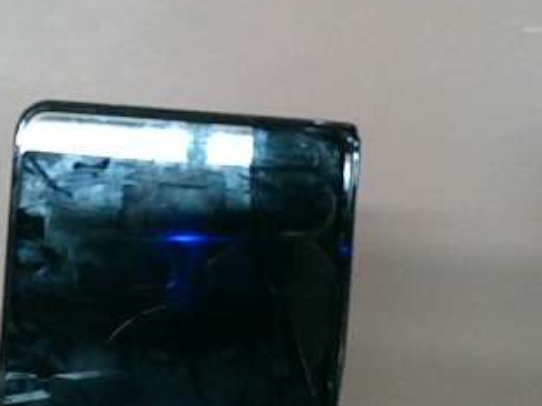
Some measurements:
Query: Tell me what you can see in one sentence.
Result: I can see a shiny black object with bright reflections and a small blue light, in front of a plain beige background.
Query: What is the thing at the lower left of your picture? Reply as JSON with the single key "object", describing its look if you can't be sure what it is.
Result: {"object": "a glossy black item with rounded edges, possibly an electronic device, with a glowing blue light"}
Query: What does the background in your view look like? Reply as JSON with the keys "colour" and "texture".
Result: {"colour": "pale pinkish beige", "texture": "plain and smooth"}
Query: Which one's further back, point <63, 337> or point <386, 152>?
Result: point <386, 152>
Query: camera to the point at <171, 358> distance pls
(in m) Just the number.
Result: 0.140
Query: For this image, determine the depth of point <476, 129>. (in m) Just the number.
Result: 0.351
Query: Distance of point <391, 380> from the lens, in m? Just the number.
Result: 0.360
